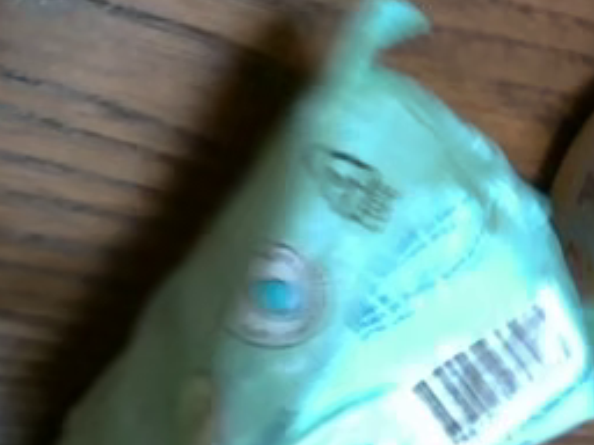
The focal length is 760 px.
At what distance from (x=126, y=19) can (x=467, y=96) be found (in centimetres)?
6.5

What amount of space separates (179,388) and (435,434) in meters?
0.036

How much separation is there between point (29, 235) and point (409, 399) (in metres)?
0.061

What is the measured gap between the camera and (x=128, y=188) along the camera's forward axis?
11.8 cm

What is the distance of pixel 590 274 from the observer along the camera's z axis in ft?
0.475

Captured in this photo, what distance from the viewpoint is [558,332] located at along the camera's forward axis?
0.372 feet

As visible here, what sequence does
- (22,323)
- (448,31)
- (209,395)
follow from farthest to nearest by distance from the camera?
(448,31) → (22,323) → (209,395)

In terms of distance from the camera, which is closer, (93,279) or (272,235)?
(272,235)

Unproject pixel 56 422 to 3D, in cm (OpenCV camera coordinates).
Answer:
(-4.1, 3.4, 12.3)

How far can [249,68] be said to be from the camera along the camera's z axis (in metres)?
0.122

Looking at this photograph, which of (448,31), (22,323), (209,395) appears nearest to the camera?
(209,395)

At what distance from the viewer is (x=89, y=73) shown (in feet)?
0.362

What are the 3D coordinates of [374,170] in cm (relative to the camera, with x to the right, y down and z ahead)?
(1.0, -0.7, 10.1)

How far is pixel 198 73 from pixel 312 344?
48 mm

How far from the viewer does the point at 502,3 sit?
142 millimetres

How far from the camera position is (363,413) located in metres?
0.099

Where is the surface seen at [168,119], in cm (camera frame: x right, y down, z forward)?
(-2.0, -1.6, 11.8)

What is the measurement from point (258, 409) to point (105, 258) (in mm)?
41

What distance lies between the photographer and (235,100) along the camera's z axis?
123 mm

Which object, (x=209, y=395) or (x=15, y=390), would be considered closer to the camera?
(x=209, y=395)

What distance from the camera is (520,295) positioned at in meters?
0.110

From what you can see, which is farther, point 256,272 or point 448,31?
point 448,31
